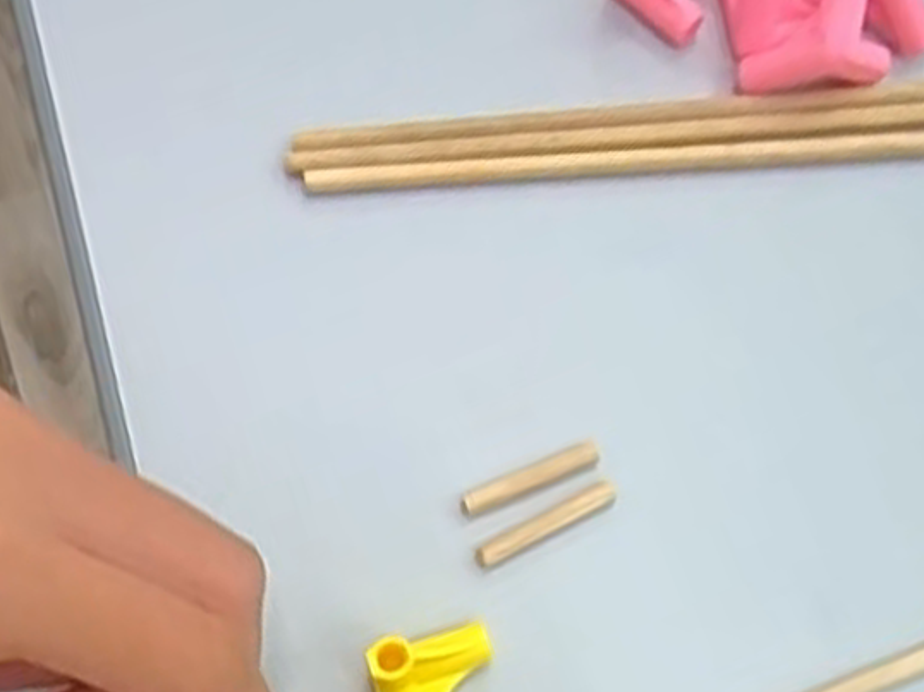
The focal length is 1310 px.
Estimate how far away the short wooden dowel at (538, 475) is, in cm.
29.0
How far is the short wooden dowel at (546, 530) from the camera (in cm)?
28.7
